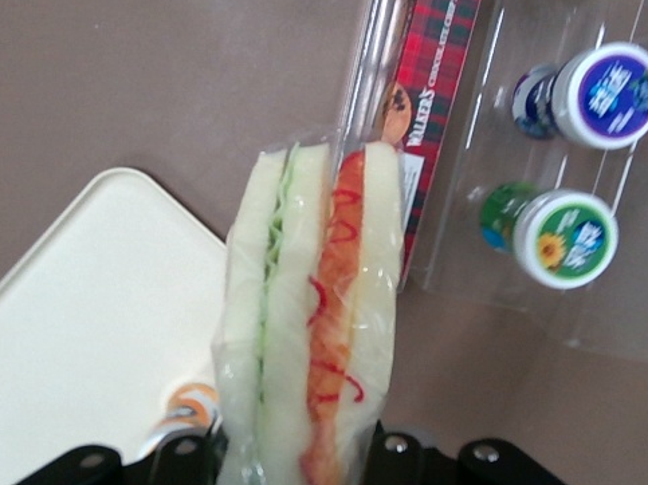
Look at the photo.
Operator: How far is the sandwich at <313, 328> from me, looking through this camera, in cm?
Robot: 13.0 centimetres
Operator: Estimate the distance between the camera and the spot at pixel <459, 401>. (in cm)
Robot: 48.9 centimetres
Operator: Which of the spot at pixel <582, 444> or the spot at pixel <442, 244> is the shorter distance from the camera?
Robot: the spot at pixel <442, 244>
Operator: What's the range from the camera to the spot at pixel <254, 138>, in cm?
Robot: 43.3 centimetres
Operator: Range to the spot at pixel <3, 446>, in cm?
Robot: 48.2 centimetres
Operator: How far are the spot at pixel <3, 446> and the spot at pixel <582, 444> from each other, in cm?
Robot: 54.5 centimetres
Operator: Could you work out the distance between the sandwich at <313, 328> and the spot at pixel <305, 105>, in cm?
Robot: 32.7 centimetres
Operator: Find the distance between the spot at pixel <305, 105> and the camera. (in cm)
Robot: 42.8 centimetres
